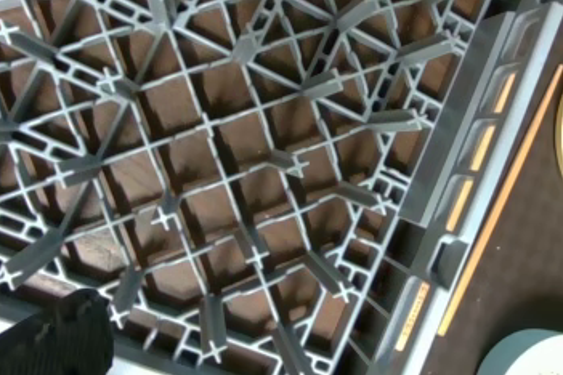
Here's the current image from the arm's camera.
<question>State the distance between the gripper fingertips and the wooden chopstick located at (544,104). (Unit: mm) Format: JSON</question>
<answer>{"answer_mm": 375}</answer>
